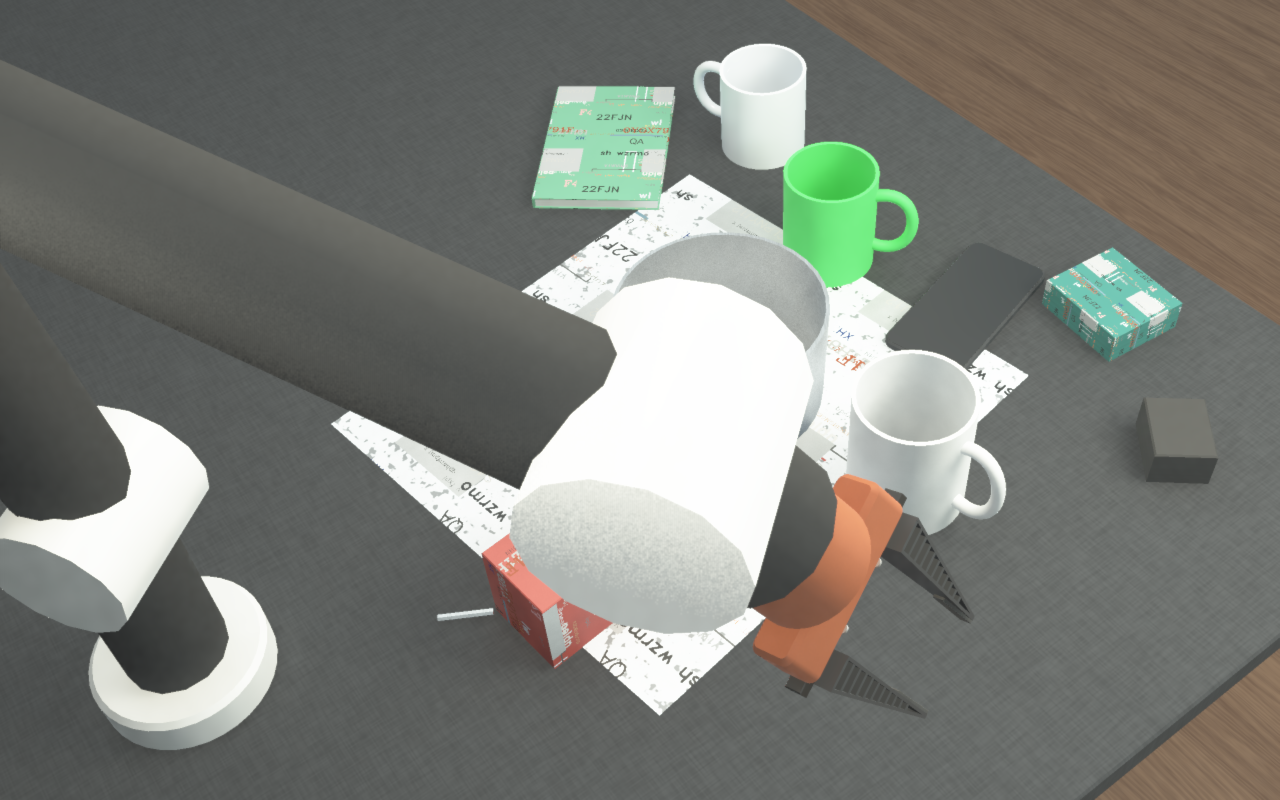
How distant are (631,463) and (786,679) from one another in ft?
1.690

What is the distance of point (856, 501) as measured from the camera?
619 millimetres

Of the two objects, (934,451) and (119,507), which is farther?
(934,451)

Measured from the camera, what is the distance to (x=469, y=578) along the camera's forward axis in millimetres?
1031

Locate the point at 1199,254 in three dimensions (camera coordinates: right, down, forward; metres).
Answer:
(0.854, -0.222, 2.099)

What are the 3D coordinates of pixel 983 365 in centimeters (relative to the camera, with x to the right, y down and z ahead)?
(28.3, -2.8, 113.5)

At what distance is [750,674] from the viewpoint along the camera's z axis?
961 mm

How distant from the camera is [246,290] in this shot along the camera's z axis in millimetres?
531

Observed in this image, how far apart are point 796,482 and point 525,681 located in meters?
0.475

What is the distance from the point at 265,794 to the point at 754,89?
2.603 feet

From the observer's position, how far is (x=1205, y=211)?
2.161 m

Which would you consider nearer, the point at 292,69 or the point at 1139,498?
the point at 1139,498

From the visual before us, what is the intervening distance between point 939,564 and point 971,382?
34.0 cm

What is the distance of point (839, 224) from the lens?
1153mm

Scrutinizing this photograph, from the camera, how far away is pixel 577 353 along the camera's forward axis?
1.710 feet

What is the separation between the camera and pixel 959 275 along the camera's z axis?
119.4 centimetres

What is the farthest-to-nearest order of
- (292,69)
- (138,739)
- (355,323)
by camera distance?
(292,69), (138,739), (355,323)

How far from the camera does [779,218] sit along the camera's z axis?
4.174 feet

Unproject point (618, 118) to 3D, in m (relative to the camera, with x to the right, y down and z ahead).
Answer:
(-0.021, -0.280, 1.368)

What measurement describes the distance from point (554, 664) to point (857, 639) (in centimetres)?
21.5

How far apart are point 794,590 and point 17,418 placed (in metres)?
0.440

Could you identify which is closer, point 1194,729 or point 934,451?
point 934,451

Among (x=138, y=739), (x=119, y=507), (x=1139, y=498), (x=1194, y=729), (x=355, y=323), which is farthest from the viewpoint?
(x=1194, y=729)
